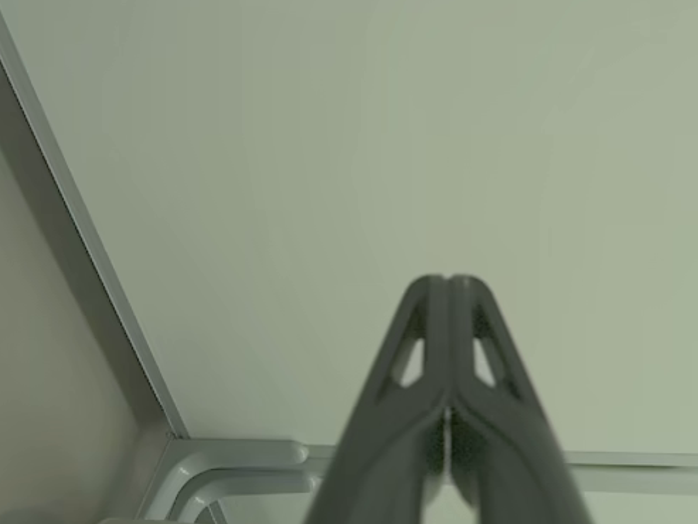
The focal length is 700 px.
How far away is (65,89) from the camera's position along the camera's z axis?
2.127 feet

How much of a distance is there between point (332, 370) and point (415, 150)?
315 mm

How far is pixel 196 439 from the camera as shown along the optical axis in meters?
0.953

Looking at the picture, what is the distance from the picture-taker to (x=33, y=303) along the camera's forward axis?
0.775 meters

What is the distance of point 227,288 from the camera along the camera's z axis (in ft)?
2.523

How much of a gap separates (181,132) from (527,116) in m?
0.312

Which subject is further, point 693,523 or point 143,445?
point 143,445

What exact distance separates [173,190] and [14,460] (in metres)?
0.326

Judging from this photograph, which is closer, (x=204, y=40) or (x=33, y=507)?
(x=204, y=40)

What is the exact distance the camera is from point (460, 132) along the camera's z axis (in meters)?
0.600

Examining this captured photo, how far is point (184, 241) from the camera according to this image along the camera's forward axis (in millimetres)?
737

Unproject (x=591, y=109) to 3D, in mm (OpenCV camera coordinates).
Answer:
(204, -128, 563)

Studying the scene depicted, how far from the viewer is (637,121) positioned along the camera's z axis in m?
0.558

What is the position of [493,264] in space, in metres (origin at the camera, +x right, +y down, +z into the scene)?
(0.146, 0.002, 0.681)

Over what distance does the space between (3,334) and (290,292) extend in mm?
288

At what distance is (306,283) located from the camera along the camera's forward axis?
0.747 m

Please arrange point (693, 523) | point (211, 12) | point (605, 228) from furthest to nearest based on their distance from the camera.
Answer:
point (693, 523) > point (605, 228) > point (211, 12)

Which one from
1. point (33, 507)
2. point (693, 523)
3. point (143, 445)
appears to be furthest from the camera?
point (143, 445)

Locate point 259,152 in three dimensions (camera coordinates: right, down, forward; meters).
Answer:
(-0.079, -0.102, 0.653)

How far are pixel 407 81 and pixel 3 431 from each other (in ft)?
1.745

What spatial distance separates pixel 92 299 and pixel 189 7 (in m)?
0.431

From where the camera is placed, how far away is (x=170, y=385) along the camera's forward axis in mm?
890
